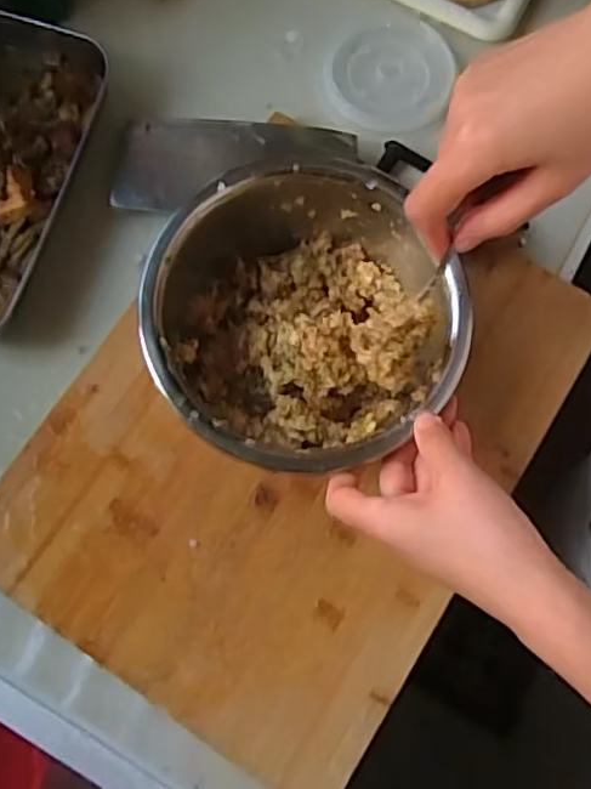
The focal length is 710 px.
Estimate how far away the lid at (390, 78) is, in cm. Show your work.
Endpoints: (323, 77), (456, 77)
Physical span ≈ 10.9 cm
Span in pixels = 456 - 323 = 133 px
Distance = focal length × physical span / span in pixels = 710 × 10.9 / 133 = 58.2 cm
